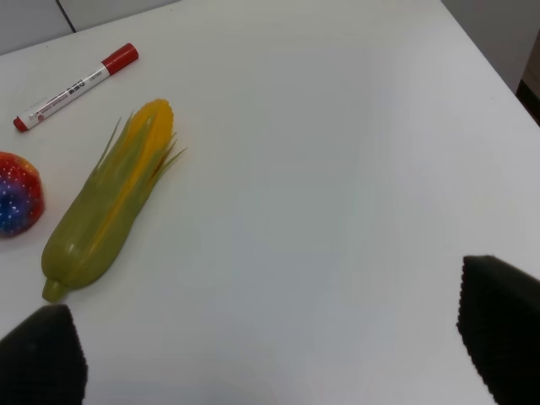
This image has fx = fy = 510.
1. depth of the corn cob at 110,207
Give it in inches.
That's 16.8 inches.
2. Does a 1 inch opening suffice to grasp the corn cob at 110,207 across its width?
Nope.
